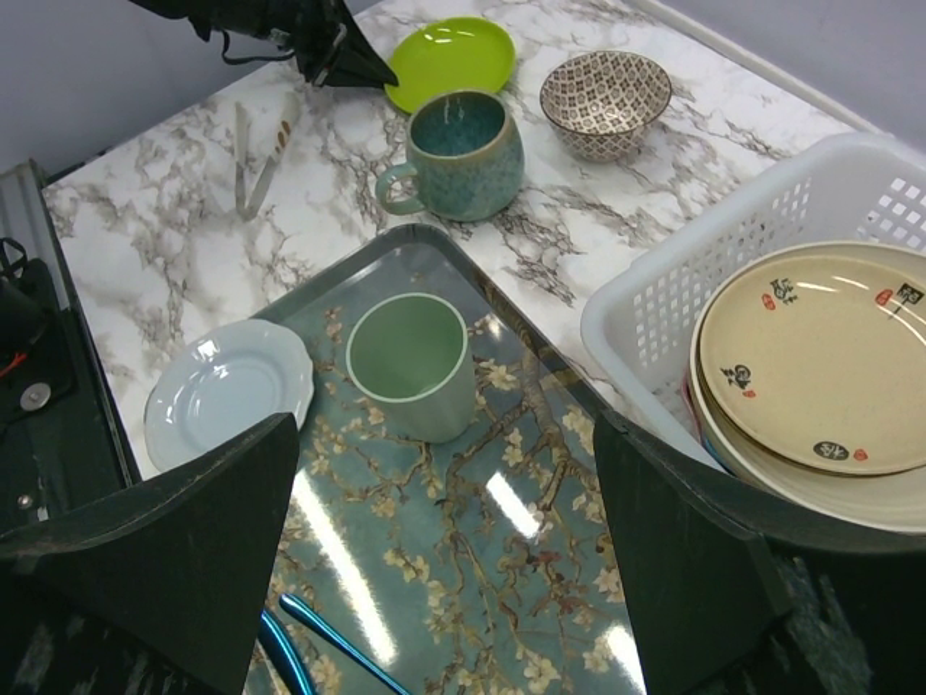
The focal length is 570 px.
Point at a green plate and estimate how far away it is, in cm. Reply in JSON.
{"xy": [460, 51], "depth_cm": 67.0}
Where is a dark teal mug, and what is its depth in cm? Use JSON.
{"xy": [465, 167], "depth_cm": 47.5}
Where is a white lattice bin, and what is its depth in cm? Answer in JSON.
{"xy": [857, 187], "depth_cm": 39.8}
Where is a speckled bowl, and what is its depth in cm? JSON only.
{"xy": [602, 97], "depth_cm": 56.0}
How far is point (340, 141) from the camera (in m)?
0.64
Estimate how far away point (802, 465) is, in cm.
31.8
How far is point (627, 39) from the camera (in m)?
0.64
